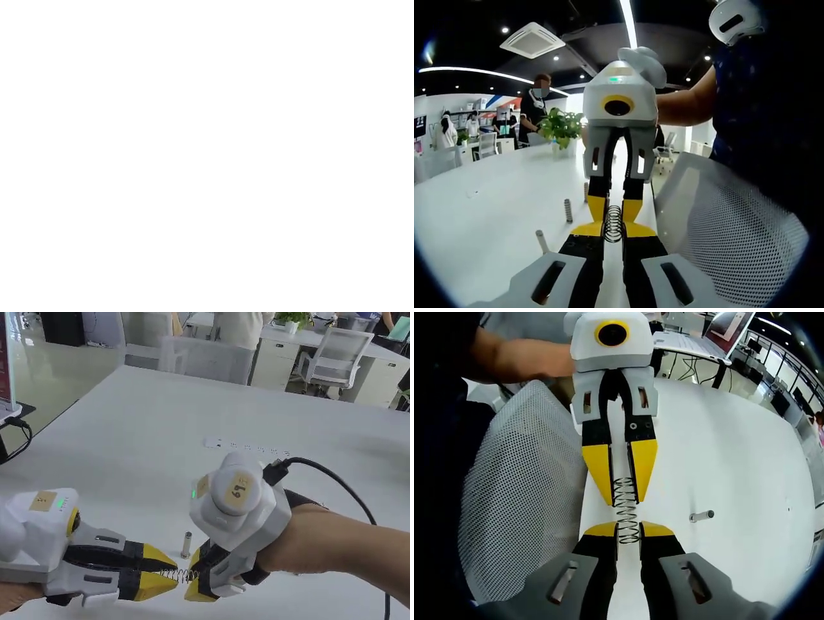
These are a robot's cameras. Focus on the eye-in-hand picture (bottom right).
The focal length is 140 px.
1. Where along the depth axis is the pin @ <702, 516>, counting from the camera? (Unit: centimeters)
16.0 cm or so.
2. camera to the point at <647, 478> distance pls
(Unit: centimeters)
It's about 10.9 cm away.
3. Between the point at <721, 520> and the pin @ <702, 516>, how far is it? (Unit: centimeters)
Just about 8.3 cm.
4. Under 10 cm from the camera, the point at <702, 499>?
No
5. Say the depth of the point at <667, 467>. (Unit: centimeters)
Roughly 24.6 cm.
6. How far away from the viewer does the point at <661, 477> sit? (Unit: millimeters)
About 237 mm from the camera.
